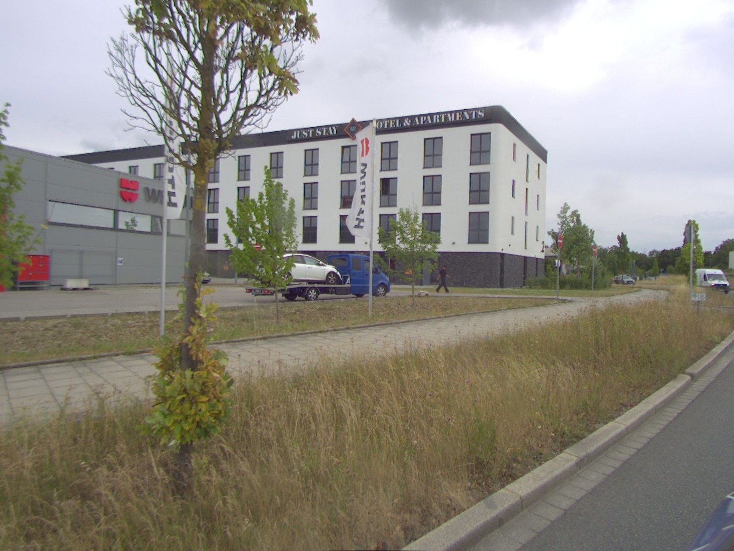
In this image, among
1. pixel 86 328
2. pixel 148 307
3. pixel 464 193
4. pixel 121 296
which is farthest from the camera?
pixel 464 193

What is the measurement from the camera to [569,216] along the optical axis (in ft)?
115

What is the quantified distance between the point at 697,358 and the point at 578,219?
123 feet

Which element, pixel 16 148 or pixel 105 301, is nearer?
pixel 105 301

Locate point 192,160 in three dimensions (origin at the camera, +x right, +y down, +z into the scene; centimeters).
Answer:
(-114, -72, 300)

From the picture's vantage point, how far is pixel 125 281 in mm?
27878

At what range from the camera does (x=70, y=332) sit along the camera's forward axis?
41.9ft

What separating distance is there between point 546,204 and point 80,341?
4708 centimetres

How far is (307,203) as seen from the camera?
147 ft

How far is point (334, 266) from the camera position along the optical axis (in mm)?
22975

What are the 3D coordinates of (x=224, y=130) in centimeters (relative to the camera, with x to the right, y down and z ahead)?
(-89, -88, 286)

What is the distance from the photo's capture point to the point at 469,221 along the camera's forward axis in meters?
38.0

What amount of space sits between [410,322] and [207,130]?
8278 mm

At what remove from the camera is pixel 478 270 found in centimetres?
3761

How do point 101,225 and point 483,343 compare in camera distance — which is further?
point 101,225

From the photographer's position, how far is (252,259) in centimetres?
1322

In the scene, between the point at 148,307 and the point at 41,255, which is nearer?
the point at 148,307

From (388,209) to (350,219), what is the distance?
24.5m

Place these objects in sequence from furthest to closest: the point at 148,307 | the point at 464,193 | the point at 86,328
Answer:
the point at 464,193, the point at 148,307, the point at 86,328

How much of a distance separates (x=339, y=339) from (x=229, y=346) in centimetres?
193

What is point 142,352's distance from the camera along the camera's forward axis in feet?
22.4

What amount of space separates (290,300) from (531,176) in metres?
33.3

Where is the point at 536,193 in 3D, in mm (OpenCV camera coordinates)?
(17450, -8039, 46293)
